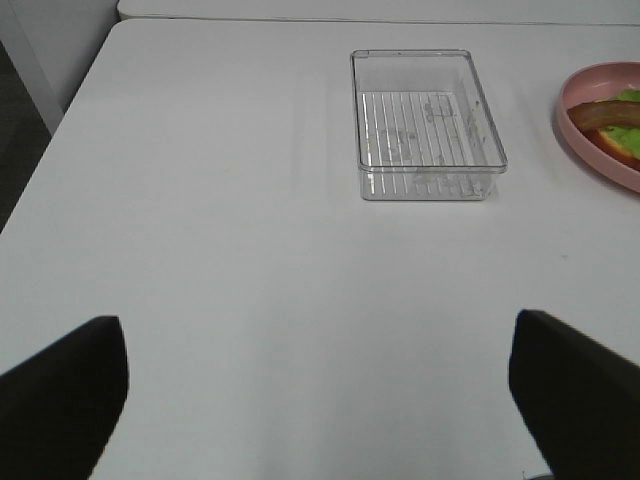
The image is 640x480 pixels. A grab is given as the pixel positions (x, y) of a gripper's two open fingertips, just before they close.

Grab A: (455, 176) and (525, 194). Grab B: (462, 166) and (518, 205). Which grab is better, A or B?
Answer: B

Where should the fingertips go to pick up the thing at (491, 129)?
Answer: [[339, 127], [369, 123]]

